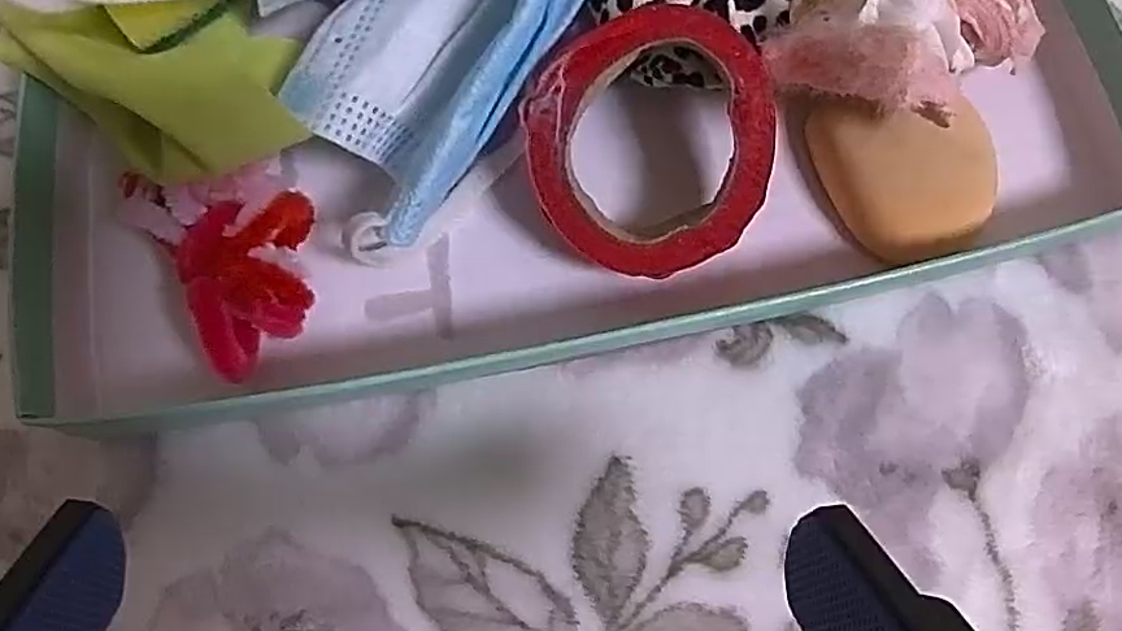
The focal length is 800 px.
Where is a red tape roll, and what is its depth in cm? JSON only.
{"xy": [596, 59], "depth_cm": 15.8}
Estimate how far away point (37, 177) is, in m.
0.185
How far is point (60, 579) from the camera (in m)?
0.085
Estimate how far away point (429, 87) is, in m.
0.170
